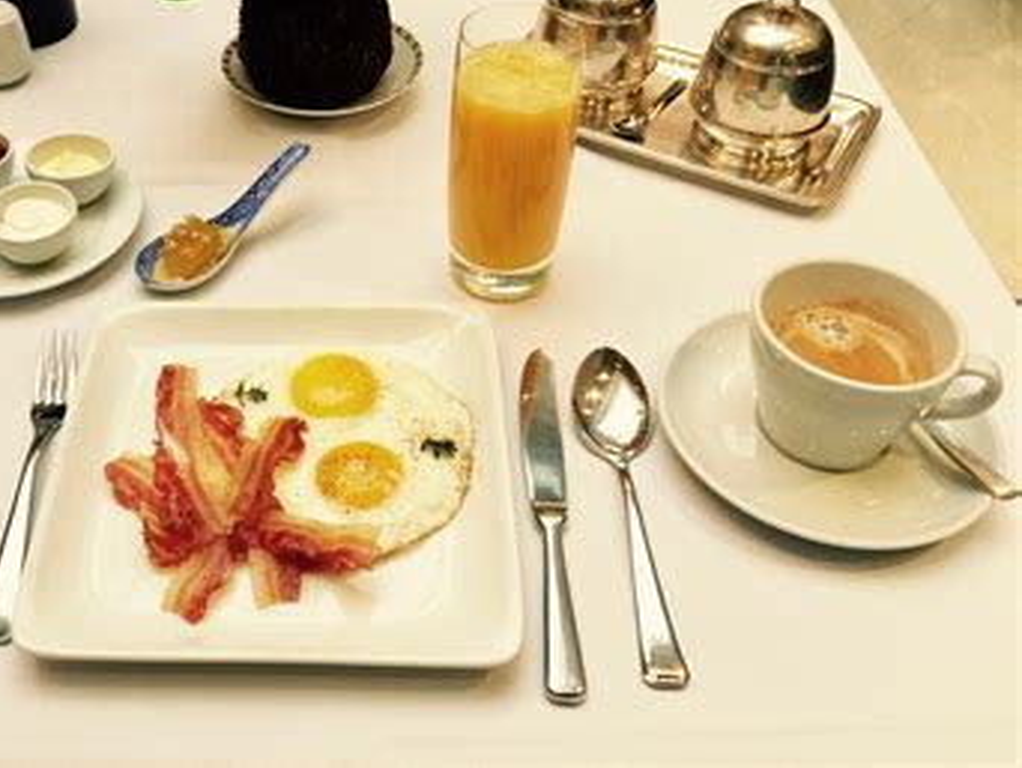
Query: Does the glass of orange juice at <512, 144> have a width larger than 4 centimeters?
Result: Yes
Query: Does the white square plate at <333, 611> have a width larger than 40 centimeters?
Result: No
Query: I'd like the real length of the glass of orange juice at <512, 144>, please. Use centimetres. A rough figure will do. Tell me briefly.
Result: My estimate is 15 centimeters.
Query: Let me know the depth of the glass of orange juice at <512, 144>. Use centimetres. A rough figure will do. Tell me briefly.
Result: The camera is 90 centimeters from the glass of orange juice at <512, 144>.
Query: How far from the white square plate at <333, 611> is the silver fork at <22, 506>, in centimetres? A rough figure will do. Tell me briefly.
Result: I get 15 centimeters.
